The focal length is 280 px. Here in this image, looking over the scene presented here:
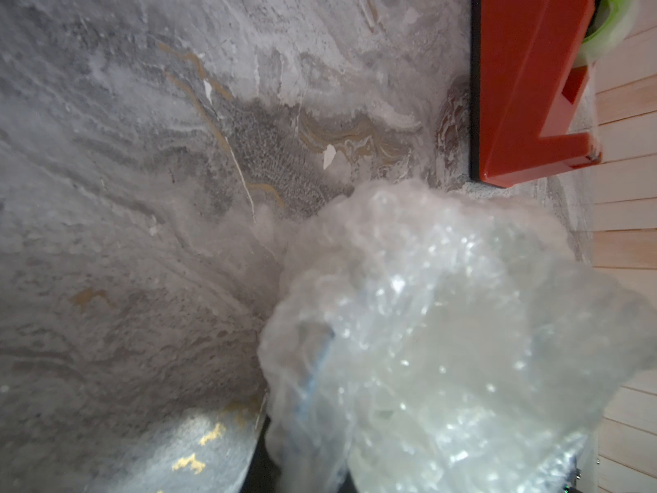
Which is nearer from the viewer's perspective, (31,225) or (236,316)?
(31,225)

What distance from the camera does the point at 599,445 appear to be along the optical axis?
0.627 meters

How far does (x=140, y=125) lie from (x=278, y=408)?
3.69 inches

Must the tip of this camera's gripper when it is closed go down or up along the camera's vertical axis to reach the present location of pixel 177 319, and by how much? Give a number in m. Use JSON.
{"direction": "up", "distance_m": 0.027}

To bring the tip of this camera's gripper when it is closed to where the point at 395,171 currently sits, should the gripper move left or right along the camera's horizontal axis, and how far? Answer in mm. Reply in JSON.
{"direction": "right", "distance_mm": 50}

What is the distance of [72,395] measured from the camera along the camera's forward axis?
76mm

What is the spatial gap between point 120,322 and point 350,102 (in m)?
0.141

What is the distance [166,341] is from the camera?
0.306 ft

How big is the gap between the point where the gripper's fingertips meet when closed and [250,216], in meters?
0.071

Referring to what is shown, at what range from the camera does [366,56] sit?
158 millimetres

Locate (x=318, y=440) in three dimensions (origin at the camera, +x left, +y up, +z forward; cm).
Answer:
(0.3, -4.7, 7.0)

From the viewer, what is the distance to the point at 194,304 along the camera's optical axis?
9.9cm

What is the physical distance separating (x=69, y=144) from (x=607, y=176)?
779 mm

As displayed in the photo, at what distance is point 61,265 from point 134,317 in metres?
0.026

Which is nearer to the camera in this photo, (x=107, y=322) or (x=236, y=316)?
(x=107, y=322)

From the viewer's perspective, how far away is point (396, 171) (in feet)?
0.581

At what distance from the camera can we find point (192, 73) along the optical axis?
0.324 ft

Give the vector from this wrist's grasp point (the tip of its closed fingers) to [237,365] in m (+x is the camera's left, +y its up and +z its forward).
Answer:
(0.028, 0.006, 0.016)

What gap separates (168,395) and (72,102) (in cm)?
9.5

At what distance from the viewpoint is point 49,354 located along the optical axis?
0.238ft

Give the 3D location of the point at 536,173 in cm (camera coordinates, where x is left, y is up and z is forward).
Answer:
(-15.6, 5.2, 22.9)

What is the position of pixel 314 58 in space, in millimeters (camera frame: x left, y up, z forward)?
(8, 85, 135)

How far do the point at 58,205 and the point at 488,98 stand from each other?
0.270 metres

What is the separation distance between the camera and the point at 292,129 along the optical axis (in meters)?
0.128

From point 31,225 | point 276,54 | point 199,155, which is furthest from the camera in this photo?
point 276,54

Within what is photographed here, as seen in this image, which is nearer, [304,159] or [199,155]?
[199,155]

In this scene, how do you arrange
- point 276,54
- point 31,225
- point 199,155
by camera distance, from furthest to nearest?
point 276,54
point 199,155
point 31,225
